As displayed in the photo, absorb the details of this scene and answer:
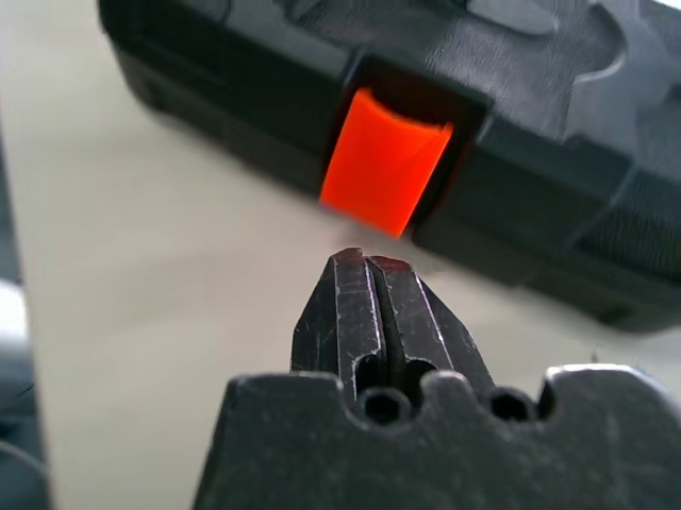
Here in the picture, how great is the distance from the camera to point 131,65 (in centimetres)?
15.4

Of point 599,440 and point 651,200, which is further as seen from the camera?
point 651,200

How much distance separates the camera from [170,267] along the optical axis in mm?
147

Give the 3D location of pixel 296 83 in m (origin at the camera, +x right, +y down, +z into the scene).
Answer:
(-0.012, -0.049, 0.122)

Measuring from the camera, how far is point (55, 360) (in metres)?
0.124

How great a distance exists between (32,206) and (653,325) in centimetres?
22.2

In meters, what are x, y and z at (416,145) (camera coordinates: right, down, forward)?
(0.022, -0.029, 0.113)

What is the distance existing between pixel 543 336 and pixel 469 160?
7.3 centimetres

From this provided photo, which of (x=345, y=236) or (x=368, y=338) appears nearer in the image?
(x=368, y=338)

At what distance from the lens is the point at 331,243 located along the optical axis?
0.530 ft

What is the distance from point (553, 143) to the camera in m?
0.109

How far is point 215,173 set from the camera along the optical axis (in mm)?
174

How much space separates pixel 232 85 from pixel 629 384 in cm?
13.0

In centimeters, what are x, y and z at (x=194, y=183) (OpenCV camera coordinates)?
(-5.7, -2.8, 16.9)

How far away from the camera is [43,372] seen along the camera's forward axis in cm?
12.1

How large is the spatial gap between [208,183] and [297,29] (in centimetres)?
7.5

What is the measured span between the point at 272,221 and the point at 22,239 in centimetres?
8.7

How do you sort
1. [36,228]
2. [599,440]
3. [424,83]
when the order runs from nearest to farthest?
1. [599,440]
2. [424,83]
3. [36,228]

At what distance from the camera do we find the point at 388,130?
11.3cm

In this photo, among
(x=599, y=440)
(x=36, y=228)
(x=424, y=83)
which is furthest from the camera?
(x=36, y=228)

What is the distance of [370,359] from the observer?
66mm

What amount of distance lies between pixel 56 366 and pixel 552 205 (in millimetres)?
150

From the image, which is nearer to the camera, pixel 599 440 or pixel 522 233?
pixel 599 440
